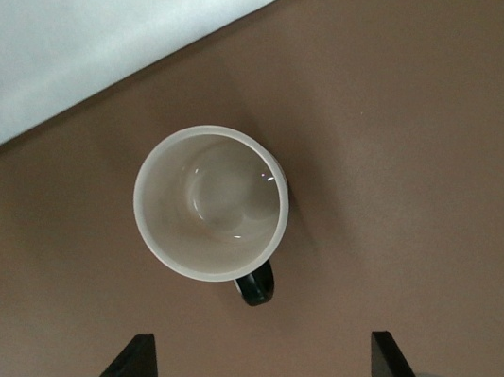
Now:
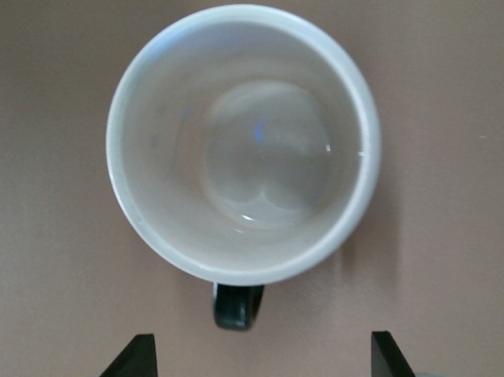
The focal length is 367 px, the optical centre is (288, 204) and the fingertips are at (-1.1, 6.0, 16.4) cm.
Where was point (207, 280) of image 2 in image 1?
[229, 280]
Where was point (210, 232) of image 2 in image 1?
[220, 255]
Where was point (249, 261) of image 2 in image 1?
[246, 260]
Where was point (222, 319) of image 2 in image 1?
[251, 300]
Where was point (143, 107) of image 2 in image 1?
[152, 208]
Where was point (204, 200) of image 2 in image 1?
[209, 238]
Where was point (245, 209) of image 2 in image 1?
[237, 231]
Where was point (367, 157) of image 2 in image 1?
[275, 177]
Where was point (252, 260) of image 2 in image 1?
[248, 258]
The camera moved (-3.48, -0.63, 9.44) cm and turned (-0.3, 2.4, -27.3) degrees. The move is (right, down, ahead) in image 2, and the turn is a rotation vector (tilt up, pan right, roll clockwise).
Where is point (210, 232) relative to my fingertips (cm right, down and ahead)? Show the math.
Same point in image 1: (220, 255)
Lens distortion: small
Corrected for the turn = (220, 255) rotated by (0.3, -2.4, 27.3) degrees = (189, 213)
Disparity in x = 189 − 210 = -21 px
Pixels from centre = 189 − 288 = -99 px
Depth = (focal length × move right − pixels from centre × move ahead) ÷ disparity = (367 × (-3.48) − (-99) × 9.44) ÷ (-21) = (-1277.16 − (-934.56)) ÷ (-21) = -342.6 ÷ (-21) = 16.3 cm
Right of the camera = (x − centre x) × depth ÷ focal length = (210 − 288) × 16.3 ÷ 367 = -3.5 cm
Down from the camera = (y − centre y) × depth ÷ focal length = (232 − 204) × 16.3 ÷ 367 = 1.2 cm
From the fingertips = (right, down, depth) − fingertips = (-3.5, 1.2, 16.3) − (-1.1, 6.0, 16.4) = (-2.4, -4.8, -0.1) cm
Between the fingers? no
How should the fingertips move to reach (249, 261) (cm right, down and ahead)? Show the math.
Same point in image 1: (246, 260)
Lens distortion: small
Corrected for the turn = (246, 260) rotated by (0.3, -2.4, 27.3) degrees = (210, 229)
Disparity in x = 210 − 249 = -39 px
Pixels from centre = 210 − 288 = -78 px
Depth = (focal length × move right − pixels from centre × move ahead) ÷ disparity = (367 × (-3.48) − (-78) × 9.44) ÷ (-39) = (-1277.16 − (-736.32)) ÷ (-39) = -540.84 ÷ (-39) = 13.9 cm
Right of the camera = (x − centre x) × depth ÷ focal length = (249 − 288) × 13.9 ÷ 367 = -1.5 cm
Down from the camera = (y − centre y) × depth ÷ focal length = (261 − 204) × 13.9 ÷ 367 = 2.2 cm
From the fingertips = (right, down, depth) − fingertips = (-1.5, 2.2, 13.9) − (-1.1, 6.0, 16.4) = (-0.4, -3.8, -2.5) cm
Between the fingers? no
